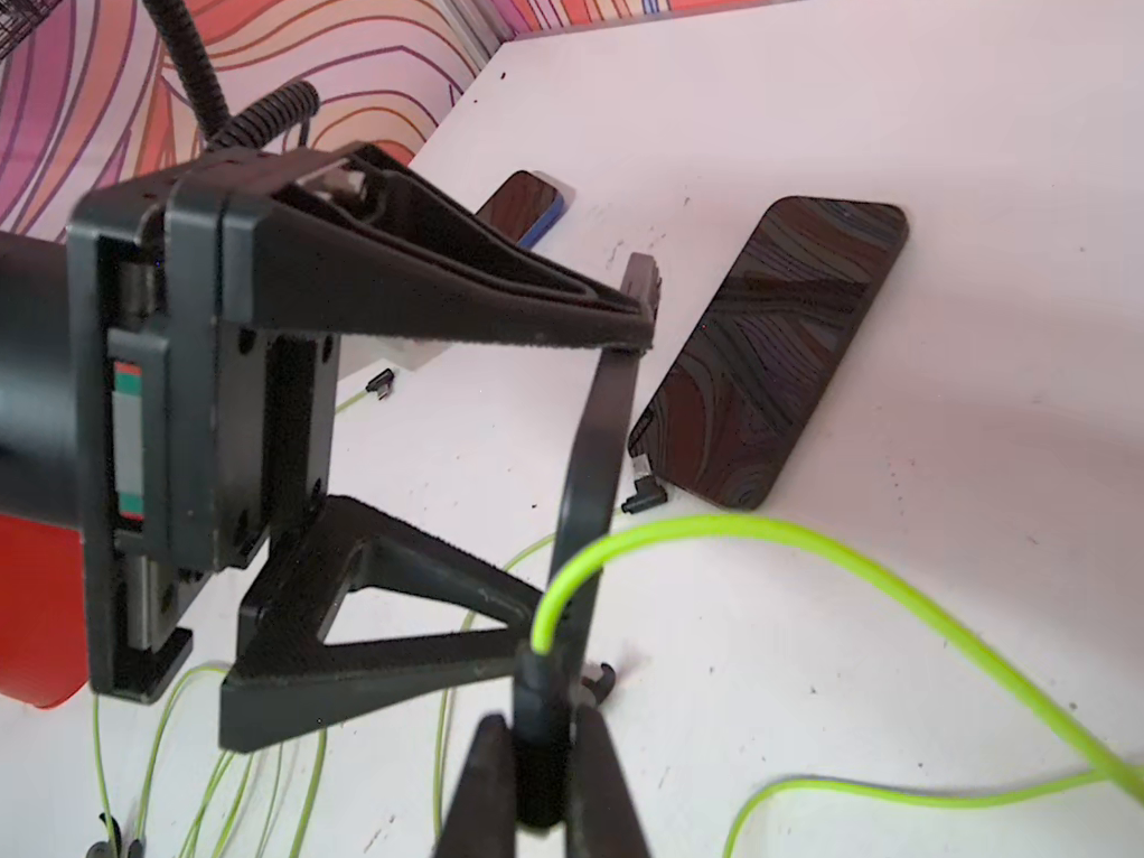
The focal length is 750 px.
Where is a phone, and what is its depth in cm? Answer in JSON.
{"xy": [723, 419], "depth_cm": 32.7}
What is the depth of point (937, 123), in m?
0.370
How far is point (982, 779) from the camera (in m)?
0.213
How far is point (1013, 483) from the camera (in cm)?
25.1
